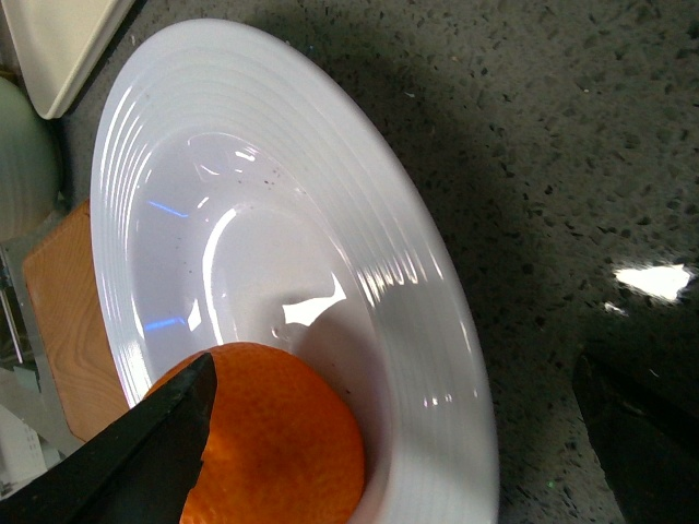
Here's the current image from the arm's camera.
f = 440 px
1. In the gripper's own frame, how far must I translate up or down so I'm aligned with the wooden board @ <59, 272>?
For the arm to point straight at the wooden board @ <59, 272>, its up/down shift in the gripper frame is 12.0 centimetres down.
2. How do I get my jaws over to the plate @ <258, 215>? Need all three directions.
Move 4.3 centimetres left, 0.4 centimetres up and 7.7 centimetres forward.
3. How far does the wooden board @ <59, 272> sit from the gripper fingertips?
Around 37.4 centimetres, I'd say.
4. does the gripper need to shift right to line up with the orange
Nope.
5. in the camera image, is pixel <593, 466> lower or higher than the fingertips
In the camera image, pixel <593, 466> appears lower than the fingertips.
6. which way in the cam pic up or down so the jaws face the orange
In the picture, down.
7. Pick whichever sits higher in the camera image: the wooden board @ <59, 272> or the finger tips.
The wooden board @ <59, 272> is higher in the camera image.
